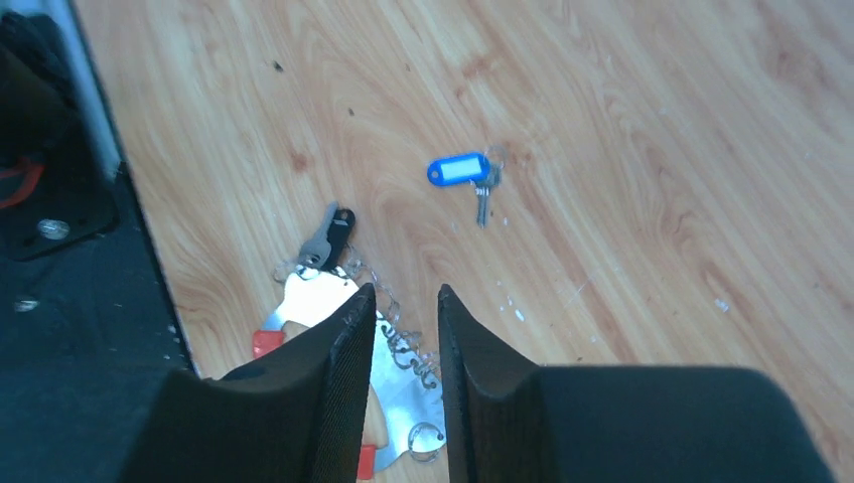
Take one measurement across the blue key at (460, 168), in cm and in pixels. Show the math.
Physical size: about 4.8 cm
Edge pixels: (427, 174), (488, 164)
Size in the image = sqrt((488 - 427)^2 + (174 - 164)^2) = 62 px
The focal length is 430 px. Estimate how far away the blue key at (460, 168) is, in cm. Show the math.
Distance = focal length * physical size / size in the image = 430 * 4.8 / 62 = 33.3 cm
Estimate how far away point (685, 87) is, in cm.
37.4
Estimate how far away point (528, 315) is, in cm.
30.5
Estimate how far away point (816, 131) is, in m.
0.370
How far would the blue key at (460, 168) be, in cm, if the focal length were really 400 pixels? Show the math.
Distance = focal length * physical size / size in the image = 400 * 4.8 / 62 = 31.0 cm
